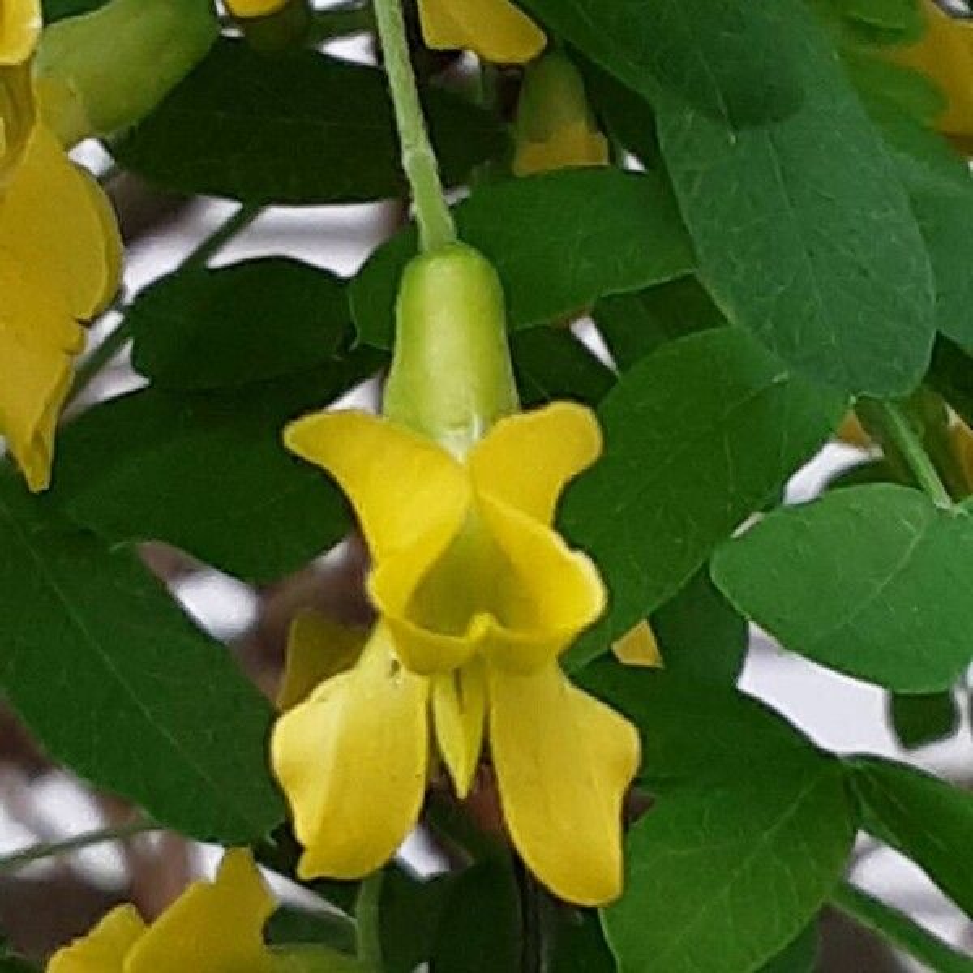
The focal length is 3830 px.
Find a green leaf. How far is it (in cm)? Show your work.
Pixel: (294, 130)
Opposite edges: (119, 140), (505, 137)
Size in the image = √((505 − 119)² + (140 − 137)²) = 386 px
Actual size ≈ 1.6 cm
Distance = focal length × actual size ÷ size in the image = 3830 × 1.6 ÷ 386 = 15.9 cm
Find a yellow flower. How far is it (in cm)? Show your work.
Pixel: (462, 655)
Opposite edges: (453, 456), (560, 894)
Size in the image = √((560 − 453)² + (894 − 456)²) = 451 px
Actual size ≈ 1.4 cm
Distance = focal length × actual size ÷ size in the image = 3830 × 1.4 ÷ 451 = 11.9 cm
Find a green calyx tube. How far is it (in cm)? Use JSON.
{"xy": [451, 349], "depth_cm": 12.7}
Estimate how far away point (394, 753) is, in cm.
11.9
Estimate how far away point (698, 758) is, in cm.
14.4
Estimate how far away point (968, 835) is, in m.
0.141
